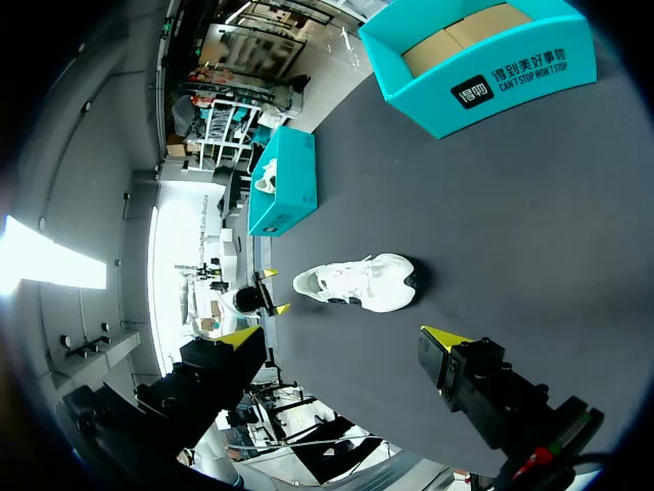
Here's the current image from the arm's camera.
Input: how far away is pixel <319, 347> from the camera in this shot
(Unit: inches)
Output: It's roughly 25.0 in from the lens.
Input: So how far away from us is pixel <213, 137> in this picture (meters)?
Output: Close to 3.065 m.
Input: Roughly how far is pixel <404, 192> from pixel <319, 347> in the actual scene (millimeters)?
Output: Around 521 mm, point to point.
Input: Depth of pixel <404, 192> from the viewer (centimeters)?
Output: About 38.8 cm from the camera.
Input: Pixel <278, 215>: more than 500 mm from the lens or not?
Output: Yep.
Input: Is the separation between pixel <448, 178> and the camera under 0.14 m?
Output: Nope.
